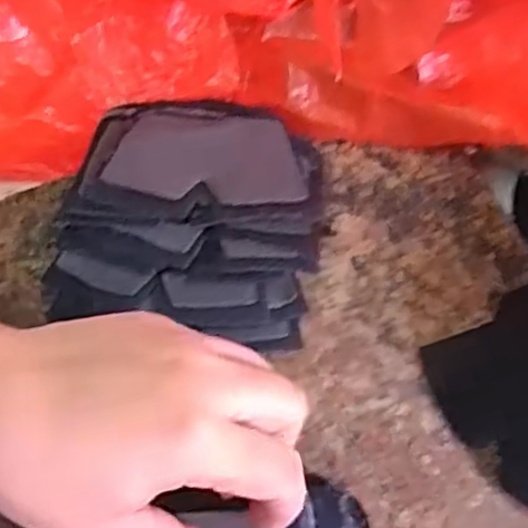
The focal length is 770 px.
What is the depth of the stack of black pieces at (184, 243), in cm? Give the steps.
Edges: (57, 227), (325, 227)
True size: about 12.6 cm
Size in the image = 325 - 57 = 268 px
Distance from the camera = focal length * true size / size in the image = 770 * 12.6 / 268 = 36.2 cm
